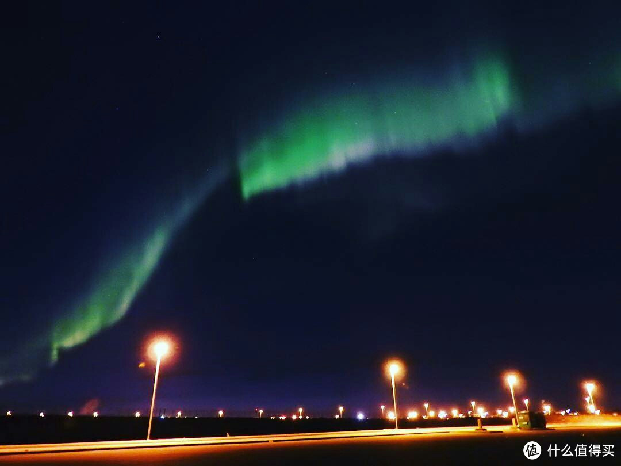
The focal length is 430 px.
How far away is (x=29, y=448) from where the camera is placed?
69.7ft

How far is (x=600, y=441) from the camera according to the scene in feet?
74.7

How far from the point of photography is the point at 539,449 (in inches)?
728

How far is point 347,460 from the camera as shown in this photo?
16.1m

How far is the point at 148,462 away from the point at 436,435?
24006mm

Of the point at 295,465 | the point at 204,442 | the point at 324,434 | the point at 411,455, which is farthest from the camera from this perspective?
the point at 324,434

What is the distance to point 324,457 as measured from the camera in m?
17.3

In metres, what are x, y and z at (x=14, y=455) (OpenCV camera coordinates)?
(-13.11, 9.87, 19.27)

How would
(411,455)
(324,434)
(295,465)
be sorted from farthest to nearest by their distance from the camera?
(324,434)
(411,455)
(295,465)

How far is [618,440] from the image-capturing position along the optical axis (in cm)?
2367

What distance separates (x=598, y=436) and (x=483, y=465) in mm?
19219

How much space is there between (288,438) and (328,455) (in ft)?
46.0

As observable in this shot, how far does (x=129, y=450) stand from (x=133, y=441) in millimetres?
5812

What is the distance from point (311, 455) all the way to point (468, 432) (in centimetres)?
2484

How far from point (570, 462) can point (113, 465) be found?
15437 millimetres

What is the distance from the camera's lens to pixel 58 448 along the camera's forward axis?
21.8 meters

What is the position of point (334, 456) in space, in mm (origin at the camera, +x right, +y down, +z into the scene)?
(962, 9007, 17531)

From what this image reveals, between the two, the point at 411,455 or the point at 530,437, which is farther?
the point at 530,437

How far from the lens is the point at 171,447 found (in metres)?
24.0

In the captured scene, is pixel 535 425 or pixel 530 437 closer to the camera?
pixel 530 437

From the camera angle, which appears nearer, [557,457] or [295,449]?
[557,457]

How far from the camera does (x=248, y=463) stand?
49.7 ft

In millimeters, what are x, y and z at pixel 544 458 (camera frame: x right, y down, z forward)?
(8371, 8082, 15570)
